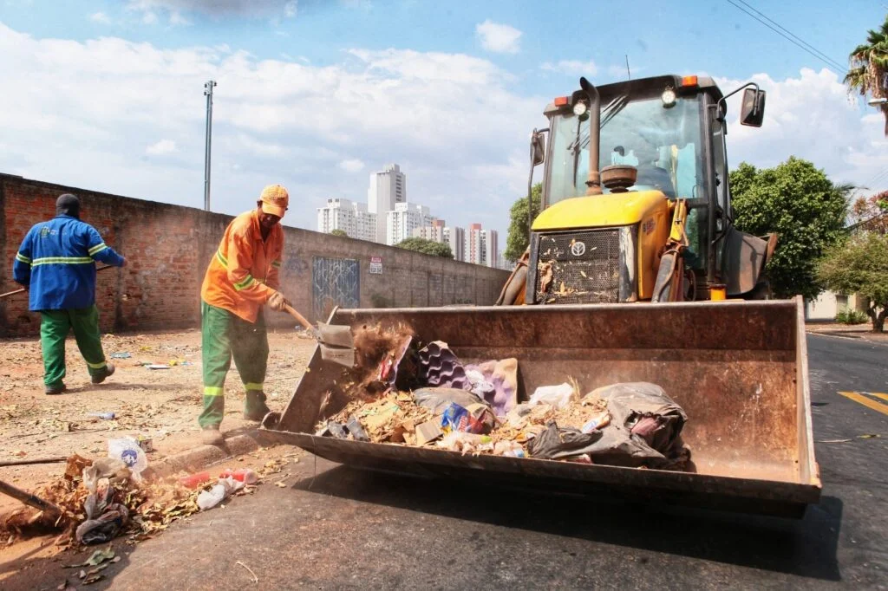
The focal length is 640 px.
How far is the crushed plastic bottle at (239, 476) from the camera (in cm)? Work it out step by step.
Endpoints: (221, 472), (259, 479)
Physical span: about 22.9 cm
Span in pixels = sqrt((259 - 221)^2 + (479 - 472)^2) = 39 px
Distance from the camera = focal length * physical span / span in pixels = 640 * 22.9 / 39 = 375.8 cm
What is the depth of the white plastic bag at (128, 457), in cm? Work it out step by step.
Endpoints: (109, 439), (145, 470)
Physical span: about 26.2 cm
Span in pixels = sqrt((145 - 109)^2 + (470 - 439)^2) = 48 px
Distance from the camera = focal length * physical span / span in pixels = 640 * 26.2 / 48 = 349.3 cm
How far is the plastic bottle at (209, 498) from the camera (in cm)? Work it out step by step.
Endpoints: (197, 504), (226, 490)
Physical span: about 17.5 cm
Span in pixels = sqrt((226 - 197)^2 + (504 - 490)^2) = 32 px
Distance from the camera = focal length * physical span / span in pixels = 640 * 17.5 / 32 = 350.0 cm
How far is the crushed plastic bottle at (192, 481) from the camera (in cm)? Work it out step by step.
Endpoints: (181, 485), (209, 474)
Physical span: about 17.5 cm
Span in pixels = sqrt((209 - 181)^2 + (485 - 474)^2) = 30 px
Distance from the camera = focal length * physical span / span in pixels = 640 * 17.5 / 30 = 373.3 cm
